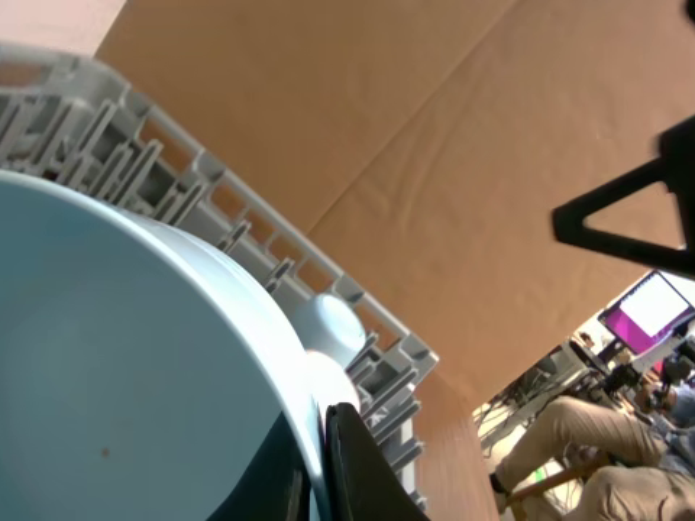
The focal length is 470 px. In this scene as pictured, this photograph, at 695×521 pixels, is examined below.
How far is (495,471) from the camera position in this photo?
2272mm

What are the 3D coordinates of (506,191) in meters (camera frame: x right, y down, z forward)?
(0.223, -0.097, 0.676)

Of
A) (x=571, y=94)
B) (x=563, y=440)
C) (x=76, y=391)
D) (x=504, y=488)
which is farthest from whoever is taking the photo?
(x=504, y=488)

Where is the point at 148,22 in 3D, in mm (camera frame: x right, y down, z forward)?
(-282, -337, 647)

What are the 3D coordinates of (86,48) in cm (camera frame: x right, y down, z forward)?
(-37.1, -30.1, 64.2)

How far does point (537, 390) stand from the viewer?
7.851ft

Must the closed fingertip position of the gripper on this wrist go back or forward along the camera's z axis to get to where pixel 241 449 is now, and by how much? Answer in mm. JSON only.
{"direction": "forward", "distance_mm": 22}

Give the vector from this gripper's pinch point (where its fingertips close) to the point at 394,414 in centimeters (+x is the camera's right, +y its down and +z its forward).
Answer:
(4.6, 10.0, 31.5)

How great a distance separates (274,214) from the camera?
1.544ft

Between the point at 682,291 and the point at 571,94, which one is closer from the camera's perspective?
the point at 571,94

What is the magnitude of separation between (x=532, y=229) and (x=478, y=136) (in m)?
0.155

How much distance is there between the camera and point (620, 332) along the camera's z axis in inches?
93.46

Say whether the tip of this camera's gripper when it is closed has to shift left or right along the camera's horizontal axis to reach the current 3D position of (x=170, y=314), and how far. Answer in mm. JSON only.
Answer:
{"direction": "left", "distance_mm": 36}

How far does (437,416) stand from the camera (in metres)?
0.651

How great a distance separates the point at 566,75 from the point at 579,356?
1836 mm

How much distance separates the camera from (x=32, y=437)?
12.4cm

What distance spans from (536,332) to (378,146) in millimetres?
374

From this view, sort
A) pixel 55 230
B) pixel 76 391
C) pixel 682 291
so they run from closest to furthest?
pixel 55 230, pixel 76 391, pixel 682 291

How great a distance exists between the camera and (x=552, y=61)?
0.616 m

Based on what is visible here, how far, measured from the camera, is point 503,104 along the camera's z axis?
0.639 metres

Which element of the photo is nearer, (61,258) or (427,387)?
(61,258)

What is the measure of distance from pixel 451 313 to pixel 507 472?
1.801 metres

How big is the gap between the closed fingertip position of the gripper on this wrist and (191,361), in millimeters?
39

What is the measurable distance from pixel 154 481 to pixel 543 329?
0.708 meters

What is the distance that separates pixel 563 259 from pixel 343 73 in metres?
0.412

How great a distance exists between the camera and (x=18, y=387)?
0.401 feet
